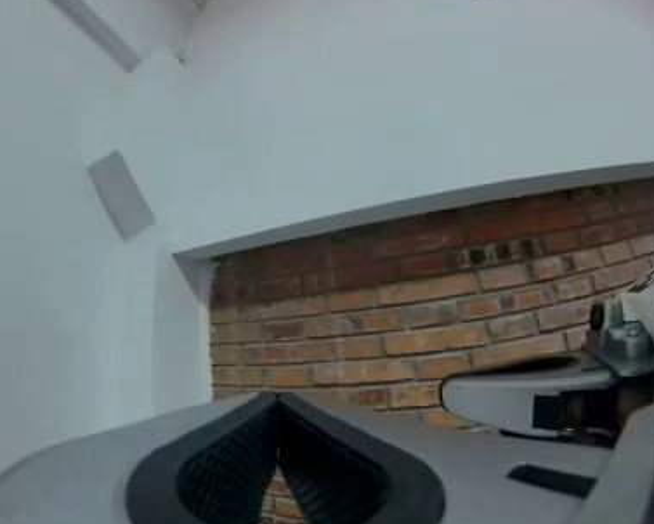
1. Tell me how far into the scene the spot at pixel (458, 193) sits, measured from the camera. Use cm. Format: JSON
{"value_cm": 52.3}
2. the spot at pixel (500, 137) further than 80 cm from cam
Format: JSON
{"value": false}
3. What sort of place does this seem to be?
Indoors, inside a room
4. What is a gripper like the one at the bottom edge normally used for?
Grasping and holding objects
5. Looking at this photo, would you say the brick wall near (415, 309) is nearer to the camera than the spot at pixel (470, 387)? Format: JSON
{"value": false}
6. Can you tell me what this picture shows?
A gripper's grey and black jaws are in front of a pale wall with a recessed area of reddish-brown and tan bricks.
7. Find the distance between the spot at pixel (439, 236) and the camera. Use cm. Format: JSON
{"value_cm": 63.4}
